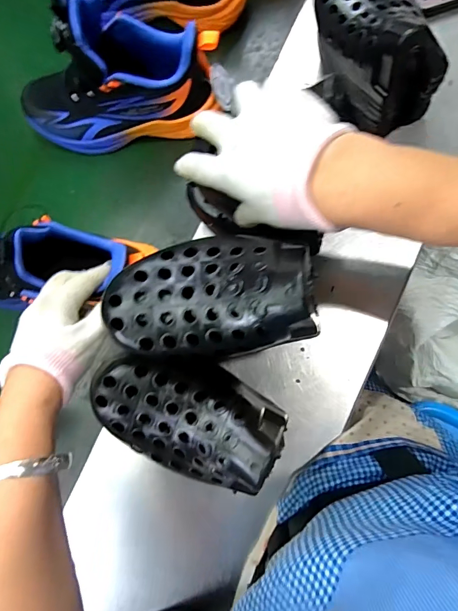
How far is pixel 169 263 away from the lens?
10.45 inches

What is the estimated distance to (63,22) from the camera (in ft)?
1.20

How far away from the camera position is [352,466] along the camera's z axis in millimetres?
375

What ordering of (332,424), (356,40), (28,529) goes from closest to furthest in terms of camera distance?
(28,529), (356,40), (332,424)

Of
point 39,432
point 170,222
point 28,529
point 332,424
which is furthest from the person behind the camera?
point 170,222

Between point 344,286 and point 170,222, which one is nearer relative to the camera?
point 344,286

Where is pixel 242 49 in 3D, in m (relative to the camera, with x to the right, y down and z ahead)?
(0.019, -0.341, 0.510)

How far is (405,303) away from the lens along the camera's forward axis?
562mm

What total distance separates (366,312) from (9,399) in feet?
1.10

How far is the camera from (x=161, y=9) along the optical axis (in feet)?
1.58

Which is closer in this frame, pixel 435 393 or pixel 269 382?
pixel 269 382

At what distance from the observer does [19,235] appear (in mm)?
346

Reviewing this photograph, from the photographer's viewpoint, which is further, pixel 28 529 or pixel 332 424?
pixel 332 424

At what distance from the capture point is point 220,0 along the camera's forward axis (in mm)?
474

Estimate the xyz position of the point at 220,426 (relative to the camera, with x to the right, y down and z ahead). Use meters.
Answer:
(-0.006, 0.082, 0.266)

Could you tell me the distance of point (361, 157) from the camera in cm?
21.9

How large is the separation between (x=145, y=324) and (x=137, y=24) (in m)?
0.35

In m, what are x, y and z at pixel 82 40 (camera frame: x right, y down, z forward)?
(-0.137, -0.248, 0.363)

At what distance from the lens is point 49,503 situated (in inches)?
10.86

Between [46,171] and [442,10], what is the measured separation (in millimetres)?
528

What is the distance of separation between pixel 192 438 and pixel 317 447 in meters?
0.18

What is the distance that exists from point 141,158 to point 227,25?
21.2 centimetres

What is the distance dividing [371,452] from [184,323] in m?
0.25
